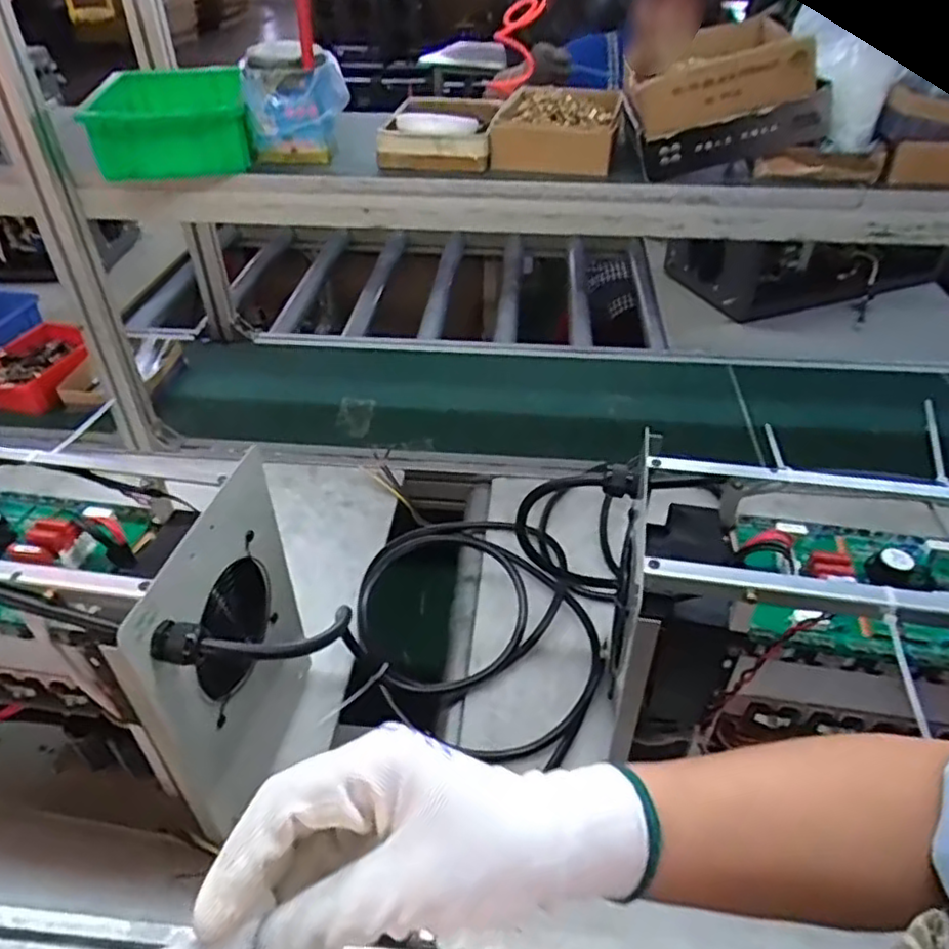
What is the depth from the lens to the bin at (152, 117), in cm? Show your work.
Edge pixels: (75, 120), (247, 112)
True span across the view ≈ 21.5 cm
Span in the image = sqrt((247 - 75)^2 + (120 - 112)^2) = 172 px
Focal length ≈ 710 px
Distance = focal length * true span / span in the image = 710 * 21.5 / 172 = 88.8 cm
